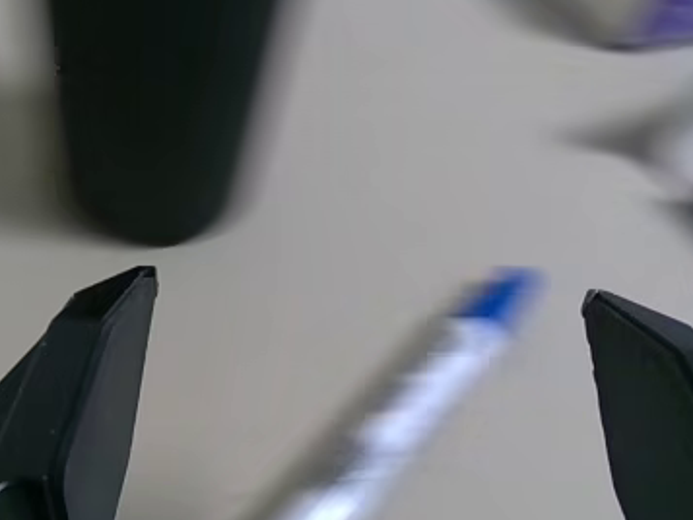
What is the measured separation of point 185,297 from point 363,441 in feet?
0.261

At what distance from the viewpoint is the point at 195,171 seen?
0.232 meters

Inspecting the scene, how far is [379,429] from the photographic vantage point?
244 millimetres

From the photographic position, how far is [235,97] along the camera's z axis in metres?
0.210

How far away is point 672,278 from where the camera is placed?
0.988 ft

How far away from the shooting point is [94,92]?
0.671 ft

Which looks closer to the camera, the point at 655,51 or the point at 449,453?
the point at 449,453

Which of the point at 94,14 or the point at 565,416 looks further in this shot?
the point at 565,416

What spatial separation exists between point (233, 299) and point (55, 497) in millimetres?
192

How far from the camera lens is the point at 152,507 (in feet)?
0.720

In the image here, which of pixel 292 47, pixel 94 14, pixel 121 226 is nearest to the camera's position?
pixel 94 14

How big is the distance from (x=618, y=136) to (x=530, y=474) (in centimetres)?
17.4

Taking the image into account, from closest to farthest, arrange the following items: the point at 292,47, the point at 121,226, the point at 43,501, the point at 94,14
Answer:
the point at 43,501 < the point at 94,14 < the point at 121,226 < the point at 292,47

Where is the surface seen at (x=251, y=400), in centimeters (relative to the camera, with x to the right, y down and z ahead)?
(-3.1, 4.5, 24.5)

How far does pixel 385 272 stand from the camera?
0.284 meters

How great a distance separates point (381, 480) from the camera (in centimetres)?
23.5

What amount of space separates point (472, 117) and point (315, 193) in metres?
0.087

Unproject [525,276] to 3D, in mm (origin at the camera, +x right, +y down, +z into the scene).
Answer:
(66, 6, 288)

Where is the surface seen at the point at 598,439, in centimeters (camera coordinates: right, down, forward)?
(8.2, 5.9, 25.4)

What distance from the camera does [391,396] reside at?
0.253 metres

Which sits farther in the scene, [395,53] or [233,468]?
[395,53]

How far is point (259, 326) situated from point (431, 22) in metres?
0.201
